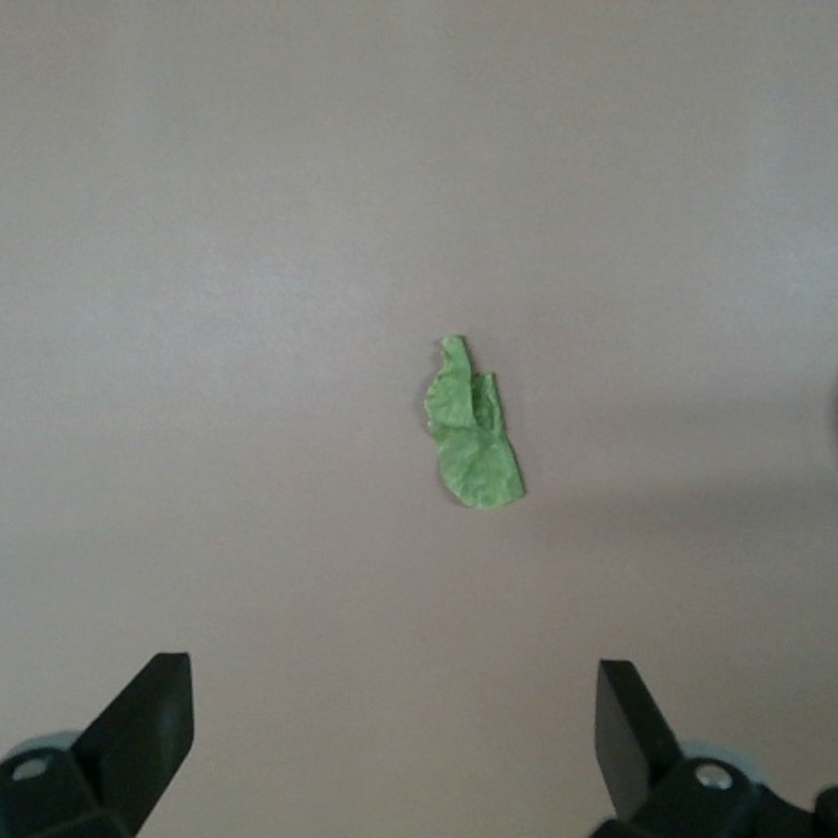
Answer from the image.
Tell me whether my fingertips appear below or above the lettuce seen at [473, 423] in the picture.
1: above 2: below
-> 2
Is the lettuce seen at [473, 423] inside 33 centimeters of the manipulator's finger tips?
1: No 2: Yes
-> 1
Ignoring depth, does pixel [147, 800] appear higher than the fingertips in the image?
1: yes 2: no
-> 2
